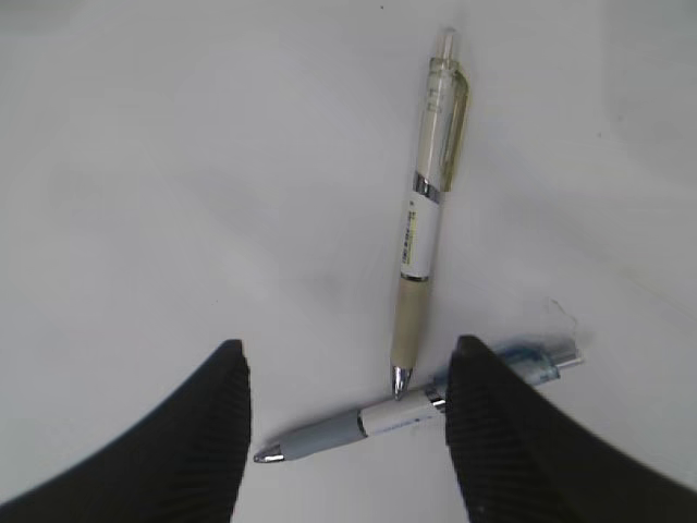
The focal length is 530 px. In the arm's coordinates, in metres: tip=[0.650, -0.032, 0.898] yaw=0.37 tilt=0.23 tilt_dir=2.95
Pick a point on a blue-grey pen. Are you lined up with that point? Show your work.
Blue-grey pen: pixel (359, 418)
Where the gripper would land: (389, 224)
Offset right in the image ≈ -0.010 m
Offset up in the image ≈ -0.085 m
Image right, in the arm's axes = (cos(yaw), sin(yaw)) = (cos(0.37), sin(0.37)) = (0.932, 0.362)
Image up, in the arm's axes = (-sin(yaw), cos(yaw)) = (-0.362, 0.932)
Move = offset right * image right + offset up * image up = -0.010 * (0.932, 0.362) + (-0.085) * (-0.362, 0.932) = (0.021, -0.083) m
Target = tip + move = (0.650, -0.032) + (0.021, -0.083) = (0.671, -0.115) m
Distance to move = sqrt(0.021^2 + (-0.083)^2) = 0.086 m
Lined up (within 0.02 m)? 0.086 >= 0.02, so no
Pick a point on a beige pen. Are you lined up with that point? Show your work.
Beige pen: pixel (419, 233)
Where the gripper would land: (389, 224)
Offset right in the image ≈ 0.013 m
Offset up in the image ≈ -0.001 m
Image right, in the arm's axes = (cos(yaw), sin(yaw)) = (cos(0.37), sin(0.37)) = (0.932, 0.362)
Image up, in the arm's axes = (-sin(yaw), cos(yaw)) = (-0.362, 0.932)
Move = offset right * image right + offset up * image up = 0.013 * (0.932, 0.362) + (-0.001) * (-0.362, 0.932) = (0.012, 0.004) m
Target = tip + move = (0.650, -0.032) + (0.012, 0.004) = (0.662, -0.028) m
Distance to move = sqrt(0.012^2 + 0.004^2) = 0.013 m
Lined up (within 0.02 m)? 0.013 < 0.02, so yes
